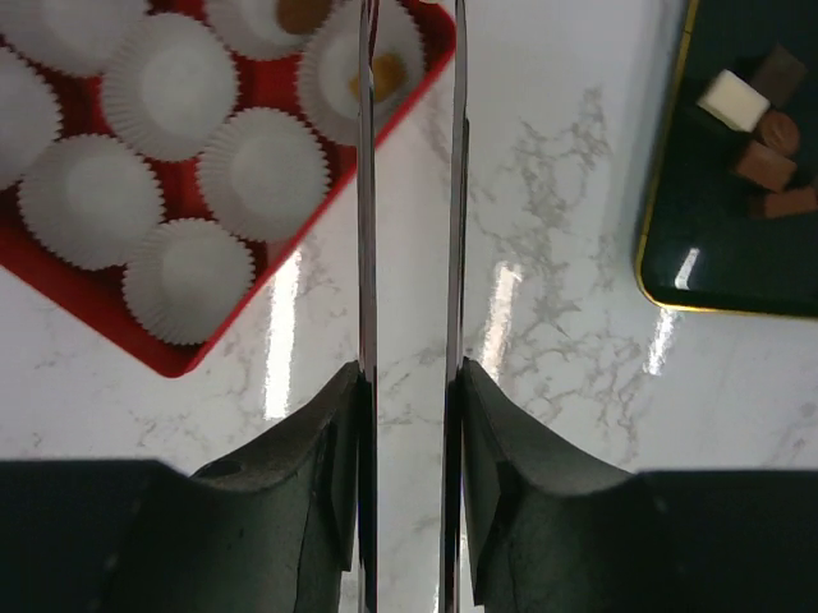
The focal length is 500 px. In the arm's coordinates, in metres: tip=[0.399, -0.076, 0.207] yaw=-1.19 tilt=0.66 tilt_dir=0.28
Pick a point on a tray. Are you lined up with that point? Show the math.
Tray: pixel (90, 296)
Going straight down, the gripper lands at: (391, 273)
Gap right in the picture ≈ -0.174 m
Gap up in the picture ≈ -0.005 m
Picture right, in the arm's axes = (cos(yaw), sin(yaw)) = (cos(-1.19), sin(-1.19)) = (0.372, -0.928)
Picture up, in the arm's axes = (-sin(yaw), cos(yaw)) = (0.928, 0.372)
Move = gap right * picture right + gap up * picture up = -0.174 * (0.372, -0.928) + (-0.005) * (0.928, 0.372) = (-0.069, 0.160) m
New position = tip + move = (0.399, -0.076) + (-0.069, 0.160) = (0.330, 0.084) m
Distance to move = sqrt((-0.069)^2 + 0.160^2) = 0.174 m
Lined up (within 0.02 m)? 0.174 >= 0.02, so no
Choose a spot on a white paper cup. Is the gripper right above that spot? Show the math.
White paper cup: pixel (262, 171)
Going straight down, the gripper lands at: (391, 273)
Gap right in the picture ≈ -0.077 m
Gap up in the picture ≈ 0.066 m
Picture right, in the arm's axes = (cos(yaw), sin(yaw)) = (cos(-1.19), sin(-1.19)) = (0.372, -0.928)
Picture up, in the arm's axes = (-sin(yaw), cos(yaw)) = (0.928, 0.372)
Move = gap right * picture right + gap up * picture up = -0.077 * (0.372, -0.928) + 0.066 * (0.928, 0.372) = (0.033, 0.096) m
New position = tip + move = (0.399, -0.076) + (0.033, 0.096) = (0.432, 0.020) m
Distance to move = sqrt(0.033^2 + 0.096^2) = 0.102 m
Lined up (within 0.02 m)? 0.102 >= 0.02, so no
